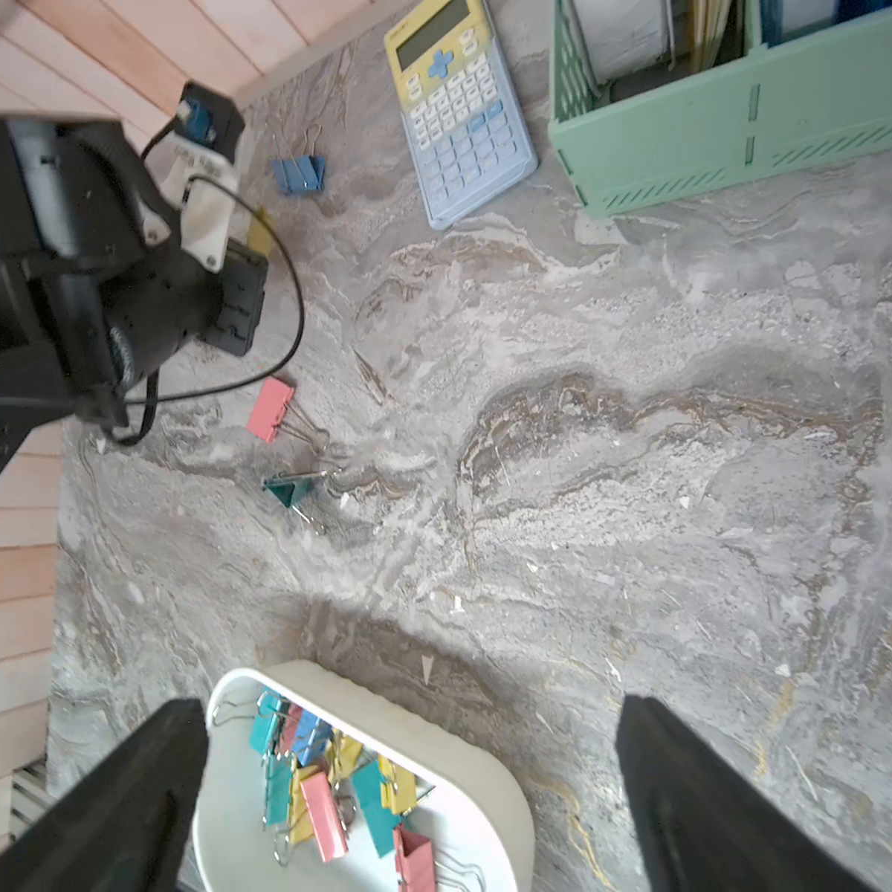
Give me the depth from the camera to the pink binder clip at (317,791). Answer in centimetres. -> around 36.0 cm
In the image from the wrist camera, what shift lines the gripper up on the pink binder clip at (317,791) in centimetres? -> left 7.2 cm, down 28.4 cm
